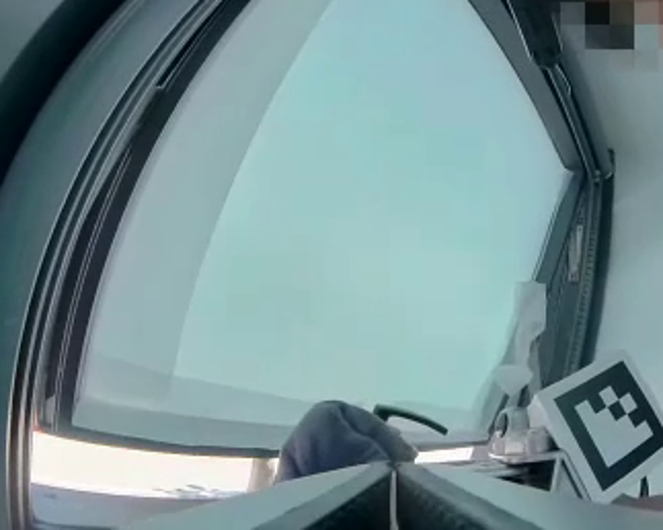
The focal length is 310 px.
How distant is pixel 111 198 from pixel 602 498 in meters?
0.365

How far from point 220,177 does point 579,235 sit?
2.529 feet

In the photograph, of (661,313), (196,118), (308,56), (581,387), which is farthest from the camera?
(661,313)

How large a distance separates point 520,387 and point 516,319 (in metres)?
0.158

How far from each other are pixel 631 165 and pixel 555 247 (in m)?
0.326

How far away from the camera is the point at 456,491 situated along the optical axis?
0.226ft

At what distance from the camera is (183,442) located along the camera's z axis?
27.3 cm

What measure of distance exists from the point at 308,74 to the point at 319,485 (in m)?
0.387

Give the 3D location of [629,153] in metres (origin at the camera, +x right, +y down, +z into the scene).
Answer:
(0.762, -0.336, 0.585)

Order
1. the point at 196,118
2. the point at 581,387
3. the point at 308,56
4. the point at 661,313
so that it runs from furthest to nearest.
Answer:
the point at 661,313
the point at 308,56
the point at 196,118
the point at 581,387

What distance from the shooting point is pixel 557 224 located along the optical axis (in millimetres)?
655

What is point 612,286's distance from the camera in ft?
1.755

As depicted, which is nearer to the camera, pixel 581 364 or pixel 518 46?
pixel 518 46

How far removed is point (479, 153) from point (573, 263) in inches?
15.12

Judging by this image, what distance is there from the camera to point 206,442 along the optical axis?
0.287 metres

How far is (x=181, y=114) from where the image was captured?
0.934ft

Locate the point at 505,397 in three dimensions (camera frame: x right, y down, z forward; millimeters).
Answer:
(393, 298, 589)

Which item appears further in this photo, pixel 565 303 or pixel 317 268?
pixel 565 303

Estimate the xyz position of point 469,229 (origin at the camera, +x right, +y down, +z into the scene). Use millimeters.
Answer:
(236, -68, 506)

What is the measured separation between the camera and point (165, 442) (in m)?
0.261

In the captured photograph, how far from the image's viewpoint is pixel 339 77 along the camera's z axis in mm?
359

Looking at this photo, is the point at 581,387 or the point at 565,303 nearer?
the point at 581,387

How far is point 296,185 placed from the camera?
35.5 centimetres
